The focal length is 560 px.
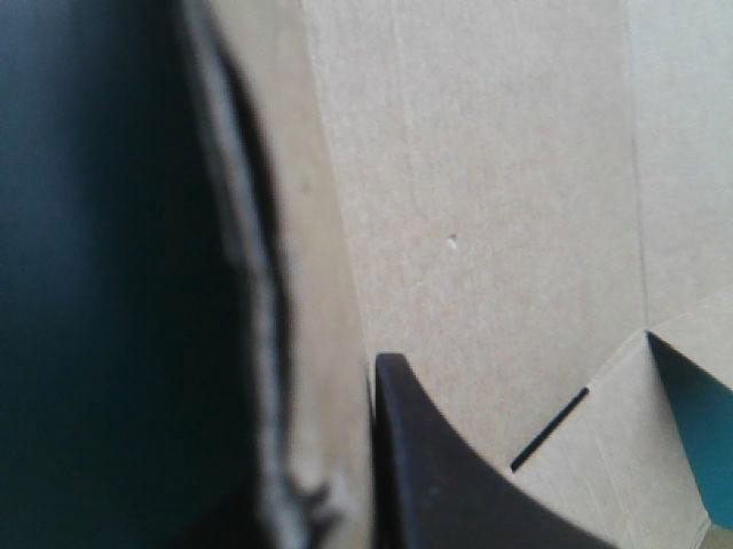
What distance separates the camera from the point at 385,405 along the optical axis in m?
0.094

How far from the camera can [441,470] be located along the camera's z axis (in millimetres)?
74

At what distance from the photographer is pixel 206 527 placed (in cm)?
6.3

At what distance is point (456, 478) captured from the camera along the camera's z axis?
0.072 m

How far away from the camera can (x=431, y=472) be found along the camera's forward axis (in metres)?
0.074
